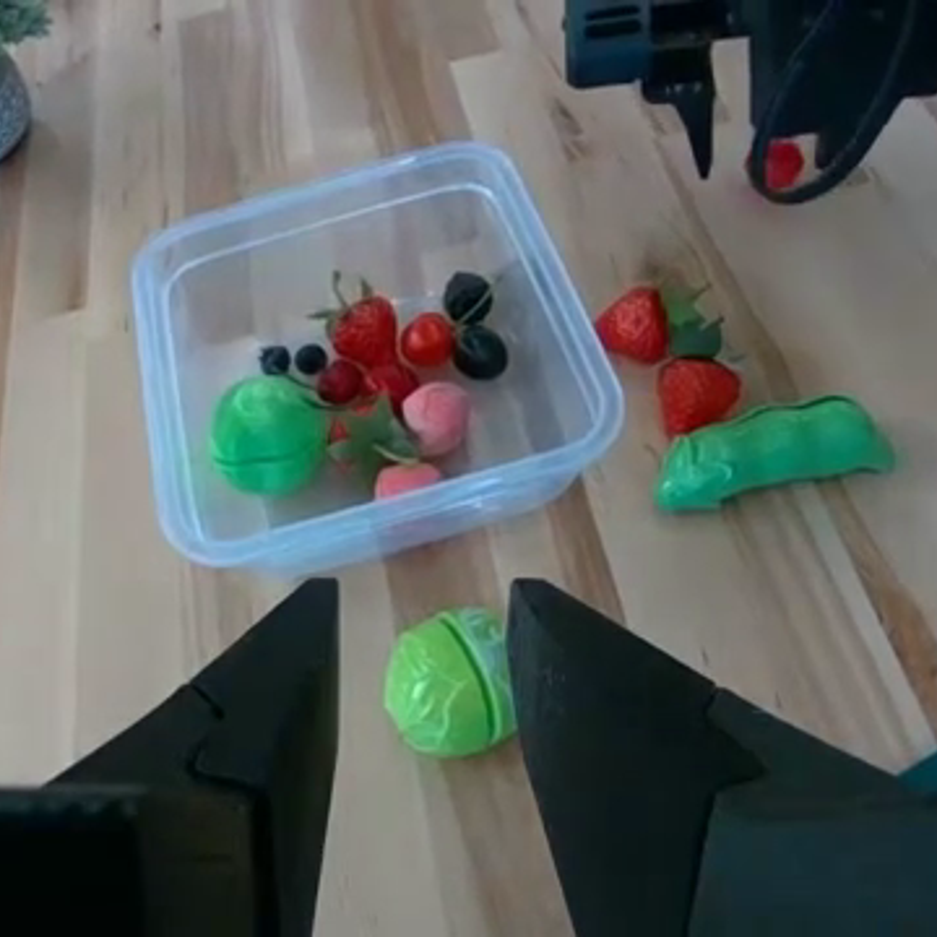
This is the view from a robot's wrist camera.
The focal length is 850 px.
end effector to the green ball located at 446,672 axial:
6.1 inches
the long green pod z distance from camera:
12.7 inches
in-hand camera vertical offset from the gripper axis to the green ball located at 446,672:
down by 4.2 inches
lateral correction for the green ball located at 446,672:
right
L/R of the long green pod w.r.t. gripper:
right
